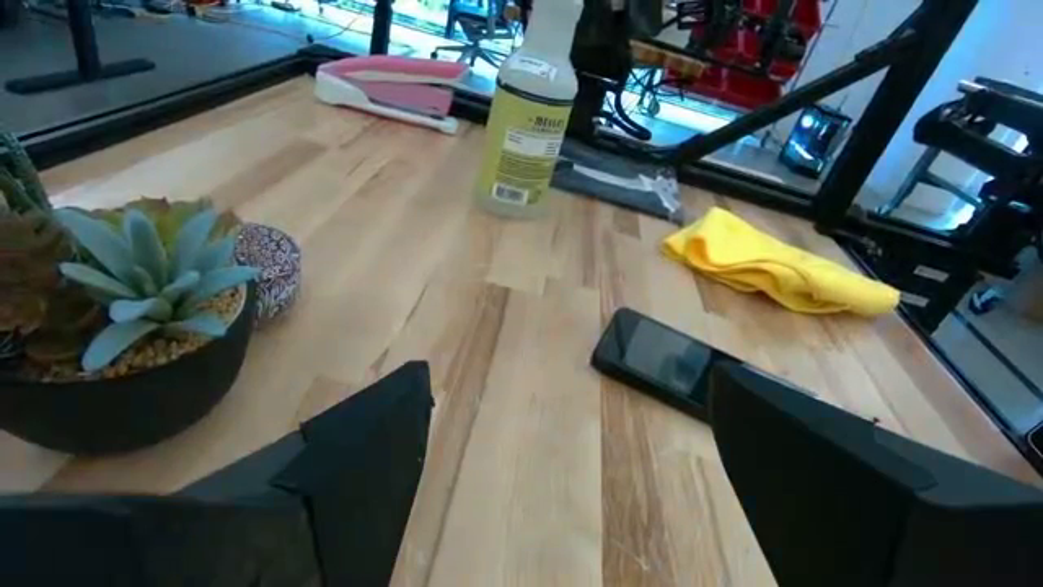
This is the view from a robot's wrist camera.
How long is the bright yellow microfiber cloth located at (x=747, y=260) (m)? 0.211
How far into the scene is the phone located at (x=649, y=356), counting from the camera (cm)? 38.7
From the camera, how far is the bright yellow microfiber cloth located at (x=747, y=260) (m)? 0.535
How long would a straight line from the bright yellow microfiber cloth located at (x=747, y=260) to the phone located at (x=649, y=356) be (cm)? 21.6
